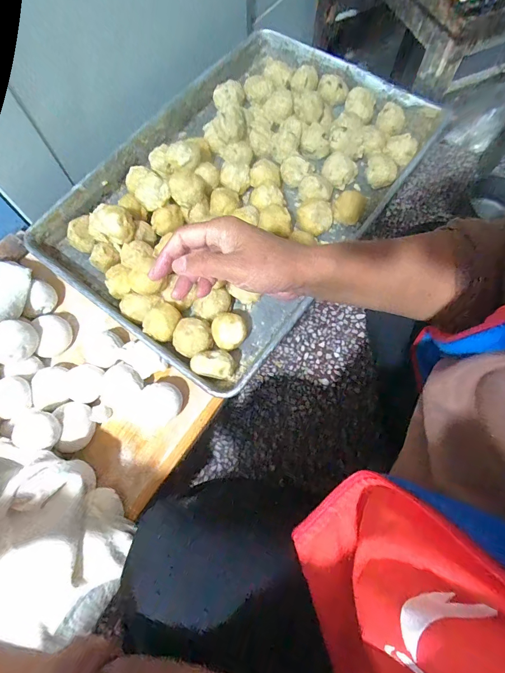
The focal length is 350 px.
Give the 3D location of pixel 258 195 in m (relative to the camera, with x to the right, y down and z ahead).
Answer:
(0.010, -0.212, 0.521)

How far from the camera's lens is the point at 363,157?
22.55 inches

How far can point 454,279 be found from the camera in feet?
0.988

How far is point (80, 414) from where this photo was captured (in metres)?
0.438

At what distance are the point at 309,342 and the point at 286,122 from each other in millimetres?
419

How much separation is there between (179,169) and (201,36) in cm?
33.4

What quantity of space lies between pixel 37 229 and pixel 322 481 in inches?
25.51

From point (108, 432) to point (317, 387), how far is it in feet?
1.388

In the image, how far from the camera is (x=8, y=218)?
538mm

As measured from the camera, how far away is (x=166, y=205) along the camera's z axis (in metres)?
0.525

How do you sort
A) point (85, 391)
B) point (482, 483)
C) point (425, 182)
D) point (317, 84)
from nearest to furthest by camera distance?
1. point (482, 483)
2. point (85, 391)
3. point (317, 84)
4. point (425, 182)

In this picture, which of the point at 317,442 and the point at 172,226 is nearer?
the point at 172,226

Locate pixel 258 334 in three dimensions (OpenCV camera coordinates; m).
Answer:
(0.009, -0.003, 0.491)

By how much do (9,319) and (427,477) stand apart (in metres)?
0.489

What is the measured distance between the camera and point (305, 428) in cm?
70.4

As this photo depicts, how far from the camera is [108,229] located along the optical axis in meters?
0.475

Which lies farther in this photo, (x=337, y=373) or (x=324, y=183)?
(x=337, y=373)

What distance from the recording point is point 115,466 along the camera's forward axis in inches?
17.51

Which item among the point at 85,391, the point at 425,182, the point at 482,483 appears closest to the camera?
the point at 482,483

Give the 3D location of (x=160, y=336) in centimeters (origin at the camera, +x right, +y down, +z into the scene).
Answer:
(-12.2, 0.0, 46.1)

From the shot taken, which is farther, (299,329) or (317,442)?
(299,329)

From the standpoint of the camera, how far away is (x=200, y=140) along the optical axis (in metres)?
0.564

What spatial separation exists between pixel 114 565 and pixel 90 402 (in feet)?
0.627
